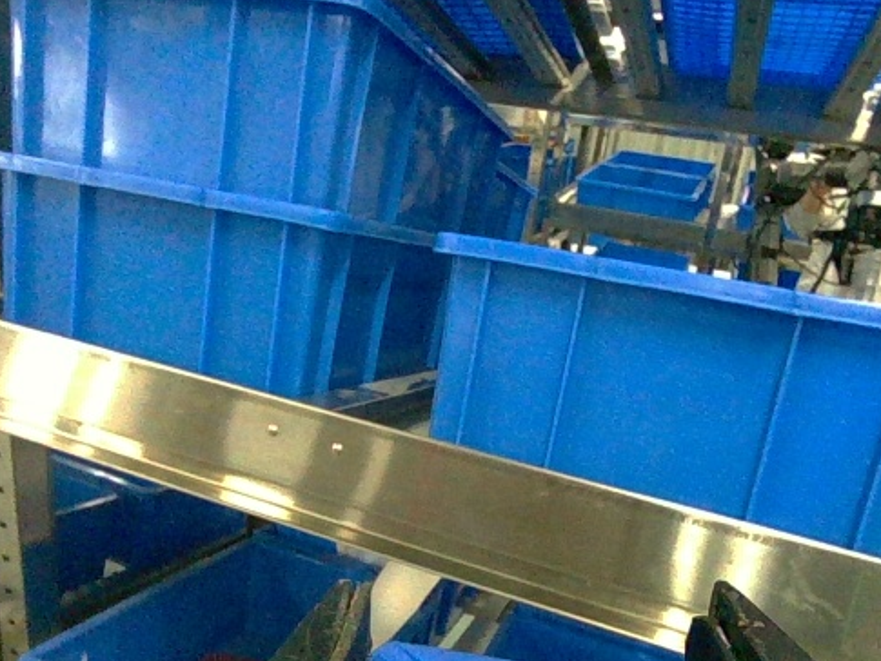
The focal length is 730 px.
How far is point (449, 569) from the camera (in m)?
0.551
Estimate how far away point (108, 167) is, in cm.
63.4
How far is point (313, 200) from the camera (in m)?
0.589
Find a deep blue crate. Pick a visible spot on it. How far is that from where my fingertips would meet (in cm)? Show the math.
Where the fingertips would meet: at (535, 593), depth ≈ 10.0 cm
Deep blue crate: at (275, 89), depth ≈ 57.5 cm
Ahead = object depth − fingertip depth = 57.5 − 10.0 = 47.5 cm
Right of the fingertips ≈ -16.4 cm
Down from the fingertips ≈ -29.1 cm
Distance = √(ahead² + right² + down²) = √(47.5² + (-16.4)² + (-29.1)²) = 58.1 cm
